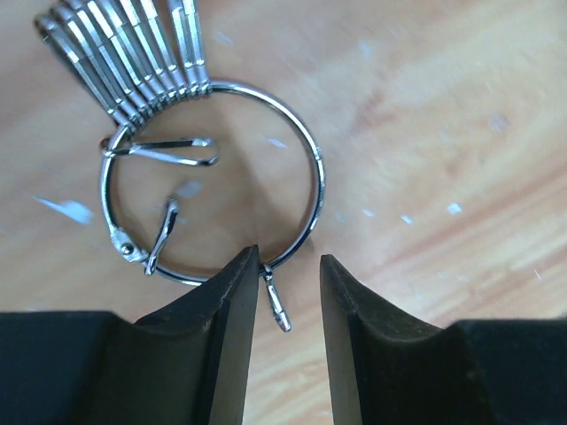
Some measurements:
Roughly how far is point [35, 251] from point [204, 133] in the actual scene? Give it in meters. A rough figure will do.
0.08 meters
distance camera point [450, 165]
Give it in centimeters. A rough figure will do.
16 centimeters from the camera.
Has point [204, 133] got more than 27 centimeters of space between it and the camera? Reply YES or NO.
NO
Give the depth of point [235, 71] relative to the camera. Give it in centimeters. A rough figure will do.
About 12 centimeters.
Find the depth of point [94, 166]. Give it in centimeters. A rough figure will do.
Point [94, 166] sits about 12 centimeters away.
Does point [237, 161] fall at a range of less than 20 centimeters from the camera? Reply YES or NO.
YES
